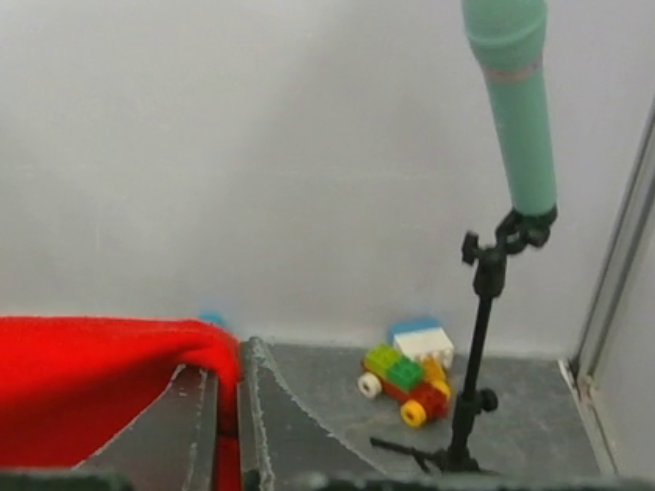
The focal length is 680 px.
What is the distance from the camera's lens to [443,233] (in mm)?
826

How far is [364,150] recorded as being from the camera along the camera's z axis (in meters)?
0.774

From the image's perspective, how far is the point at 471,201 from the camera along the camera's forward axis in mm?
803

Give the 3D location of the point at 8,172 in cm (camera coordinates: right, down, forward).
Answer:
(-40.0, -9.3, 80.3)

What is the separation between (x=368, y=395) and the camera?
808 millimetres

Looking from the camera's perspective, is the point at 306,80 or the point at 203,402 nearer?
the point at 203,402

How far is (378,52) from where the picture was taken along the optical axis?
71.6cm

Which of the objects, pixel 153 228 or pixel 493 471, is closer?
pixel 493 471

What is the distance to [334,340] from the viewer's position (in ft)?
2.978

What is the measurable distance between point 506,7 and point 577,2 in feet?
1.153

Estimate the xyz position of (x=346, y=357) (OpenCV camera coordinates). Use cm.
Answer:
(2.2, 14.4, 87.0)

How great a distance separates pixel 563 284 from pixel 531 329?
2.99 inches

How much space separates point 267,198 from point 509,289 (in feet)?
1.045

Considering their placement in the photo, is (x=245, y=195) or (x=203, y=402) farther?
(x=245, y=195)

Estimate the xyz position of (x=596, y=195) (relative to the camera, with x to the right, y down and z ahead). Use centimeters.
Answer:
(29.4, -5.4, 79.5)

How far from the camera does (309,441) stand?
0.087 meters

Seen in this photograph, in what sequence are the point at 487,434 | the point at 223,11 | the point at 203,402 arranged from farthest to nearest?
1. the point at 487,434
2. the point at 223,11
3. the point at 203,402

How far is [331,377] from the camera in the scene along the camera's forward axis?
0.840 metres

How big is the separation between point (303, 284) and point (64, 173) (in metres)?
0.331

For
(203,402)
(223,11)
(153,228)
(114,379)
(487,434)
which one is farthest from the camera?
(153,228)

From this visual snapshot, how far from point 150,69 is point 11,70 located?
164 mm

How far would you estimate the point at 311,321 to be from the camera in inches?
35.58

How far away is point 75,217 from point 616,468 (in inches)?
27.97
